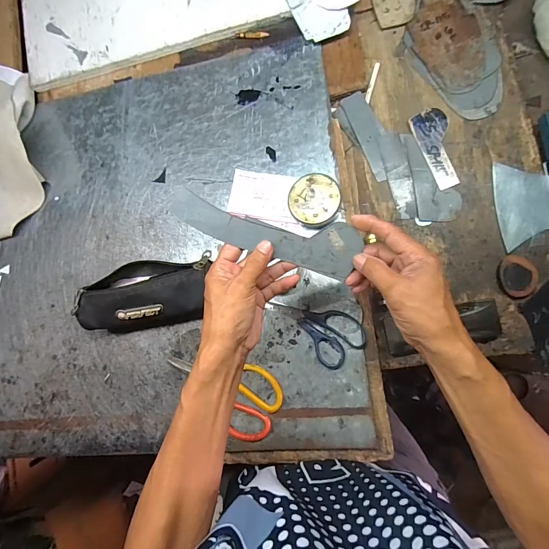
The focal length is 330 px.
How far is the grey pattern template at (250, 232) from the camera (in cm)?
34.9
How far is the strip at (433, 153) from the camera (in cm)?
49.2
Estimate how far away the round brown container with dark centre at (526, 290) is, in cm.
44.9
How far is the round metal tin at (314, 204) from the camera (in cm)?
49.1
